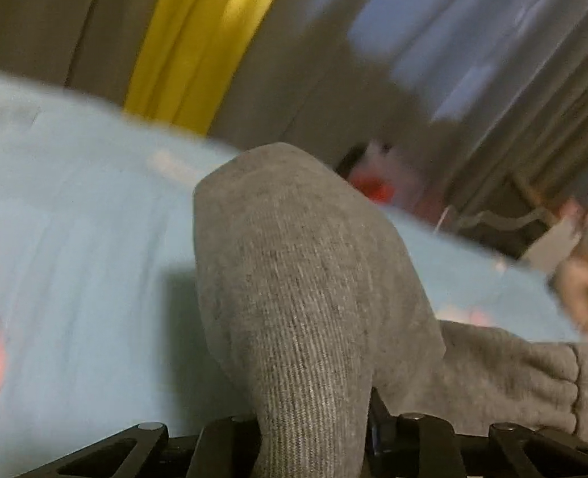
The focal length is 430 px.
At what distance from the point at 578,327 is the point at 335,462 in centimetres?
73.9

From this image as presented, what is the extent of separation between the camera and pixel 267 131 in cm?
114.8

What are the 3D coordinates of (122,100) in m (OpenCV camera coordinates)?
(-0.460, -0.380, 1.047)

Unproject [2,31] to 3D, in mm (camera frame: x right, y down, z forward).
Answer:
(-707, -524, 769)

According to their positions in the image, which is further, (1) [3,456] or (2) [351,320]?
(1) [3,456]

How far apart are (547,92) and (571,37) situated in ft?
0.764

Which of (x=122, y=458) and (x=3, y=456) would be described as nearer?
(x=122, y=458)

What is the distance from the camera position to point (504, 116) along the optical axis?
132.9 cm

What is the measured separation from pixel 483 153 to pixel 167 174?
53.32 inches

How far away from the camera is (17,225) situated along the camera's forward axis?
24.1 cm

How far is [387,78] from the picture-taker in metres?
1.172

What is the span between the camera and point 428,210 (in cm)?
142.4

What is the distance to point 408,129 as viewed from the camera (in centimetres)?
133.3

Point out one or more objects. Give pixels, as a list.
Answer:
- grey pants [307,283]

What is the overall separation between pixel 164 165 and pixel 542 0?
1.280 m

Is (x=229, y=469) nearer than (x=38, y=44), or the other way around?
(x=229, y=469)

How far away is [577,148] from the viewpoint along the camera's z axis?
4.822 ft

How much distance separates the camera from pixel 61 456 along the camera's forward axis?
0.165m
